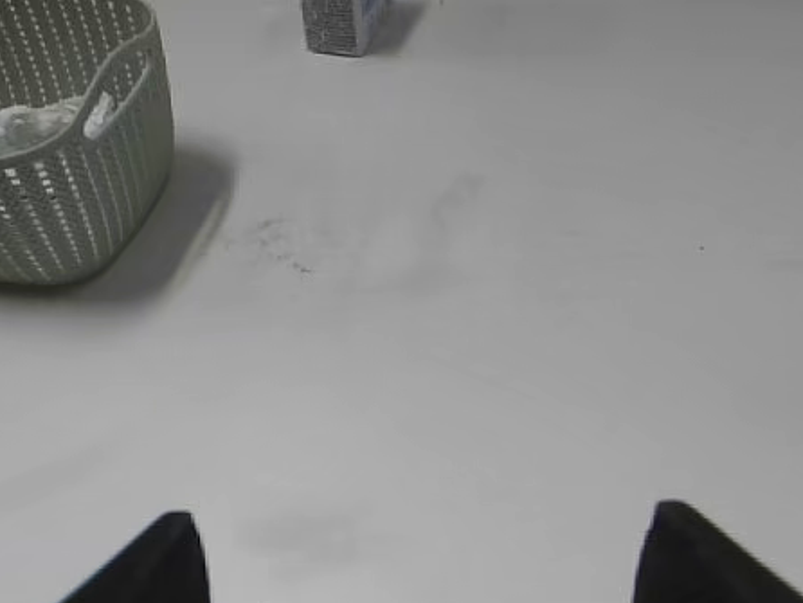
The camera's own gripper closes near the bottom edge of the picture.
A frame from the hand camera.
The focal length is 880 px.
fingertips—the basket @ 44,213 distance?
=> around 359 millimetres
